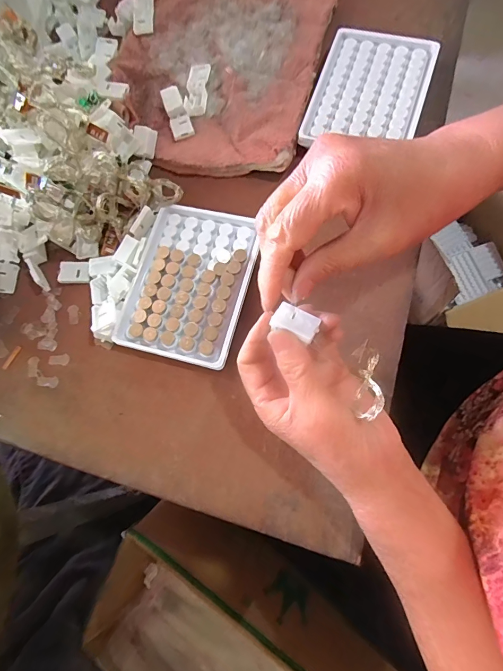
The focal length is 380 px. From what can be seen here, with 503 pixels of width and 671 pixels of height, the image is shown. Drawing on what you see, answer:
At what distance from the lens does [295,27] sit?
374 mm

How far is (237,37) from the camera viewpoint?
0.37 m

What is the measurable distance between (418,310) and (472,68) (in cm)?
98.4

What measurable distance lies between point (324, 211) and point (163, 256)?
0.572ft

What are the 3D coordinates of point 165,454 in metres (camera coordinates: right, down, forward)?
(-0.065, 0.090, 0.287)

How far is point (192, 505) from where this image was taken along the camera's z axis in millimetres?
274

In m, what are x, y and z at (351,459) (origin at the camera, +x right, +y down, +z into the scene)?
(0.057, 0.071, 0.217)

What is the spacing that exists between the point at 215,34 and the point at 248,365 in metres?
0.34

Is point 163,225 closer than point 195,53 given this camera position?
Yes

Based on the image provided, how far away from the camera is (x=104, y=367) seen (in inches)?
12.24

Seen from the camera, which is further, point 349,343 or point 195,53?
point 195,53

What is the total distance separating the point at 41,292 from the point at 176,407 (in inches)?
6.55

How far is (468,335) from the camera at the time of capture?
0.48 metres

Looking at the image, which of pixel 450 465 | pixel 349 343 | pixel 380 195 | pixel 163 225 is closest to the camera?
pixel 380 195

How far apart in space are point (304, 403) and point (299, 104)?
0.918 feet

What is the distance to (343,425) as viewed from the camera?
22.0cm

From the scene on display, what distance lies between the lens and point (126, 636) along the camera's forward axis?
0.63m

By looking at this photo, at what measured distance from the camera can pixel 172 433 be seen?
0.29 metres

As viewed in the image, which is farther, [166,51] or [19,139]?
[166,51]

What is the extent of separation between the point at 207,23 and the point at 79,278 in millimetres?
291

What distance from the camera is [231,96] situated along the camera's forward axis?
355 millimetres

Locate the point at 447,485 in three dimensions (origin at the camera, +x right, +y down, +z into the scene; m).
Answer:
(0.184, 0.141, 0.357)

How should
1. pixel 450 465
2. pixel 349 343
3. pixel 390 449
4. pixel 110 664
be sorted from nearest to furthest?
pixel 390 449 → pixel 349 343 → pixel 450 465 → pixel 110 664
